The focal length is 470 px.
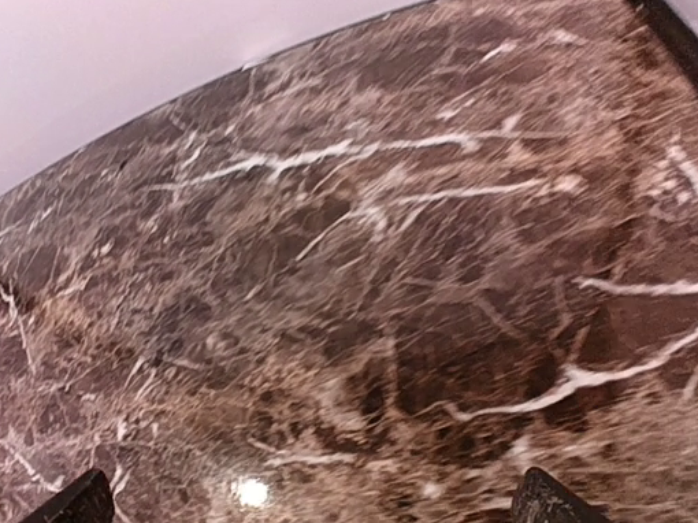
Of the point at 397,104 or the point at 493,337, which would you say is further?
the point at 397,104

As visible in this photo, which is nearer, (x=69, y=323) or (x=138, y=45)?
(x=69, y=323)

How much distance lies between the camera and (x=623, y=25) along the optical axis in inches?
10.50

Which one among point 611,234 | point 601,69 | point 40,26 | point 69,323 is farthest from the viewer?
point 40,26

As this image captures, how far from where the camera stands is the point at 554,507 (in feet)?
0.256

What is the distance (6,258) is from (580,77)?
1.924ft

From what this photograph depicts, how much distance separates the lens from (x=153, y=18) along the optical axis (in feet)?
1.240

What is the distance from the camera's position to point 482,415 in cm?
19.5

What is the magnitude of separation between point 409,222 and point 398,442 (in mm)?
118

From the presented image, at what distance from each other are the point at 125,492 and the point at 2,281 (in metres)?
0.333

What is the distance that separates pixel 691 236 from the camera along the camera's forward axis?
0.625ft

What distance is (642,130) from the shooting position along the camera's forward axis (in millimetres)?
227

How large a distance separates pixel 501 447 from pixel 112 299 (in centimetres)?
28.9

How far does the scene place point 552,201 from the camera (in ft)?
0.756

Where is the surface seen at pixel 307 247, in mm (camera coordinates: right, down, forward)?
(-25, -9, 277)

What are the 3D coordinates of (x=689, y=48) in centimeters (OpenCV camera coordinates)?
(23.6, -14.4, 24.2)

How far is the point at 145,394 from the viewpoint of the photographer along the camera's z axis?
270 millimetres

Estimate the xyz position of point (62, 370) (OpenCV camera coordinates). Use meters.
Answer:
(-0.223, 0.086, 0.313)

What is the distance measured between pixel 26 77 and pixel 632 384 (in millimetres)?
598

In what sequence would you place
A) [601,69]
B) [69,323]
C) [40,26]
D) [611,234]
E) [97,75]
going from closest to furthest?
1. [611,234]
2. [601,69]
3. [69,323]
4. [40,26]
5. [97,75]

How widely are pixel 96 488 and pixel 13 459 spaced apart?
0.321 metres

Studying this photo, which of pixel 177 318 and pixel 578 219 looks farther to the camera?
pixel 177 318

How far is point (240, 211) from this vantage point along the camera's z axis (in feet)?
1.032
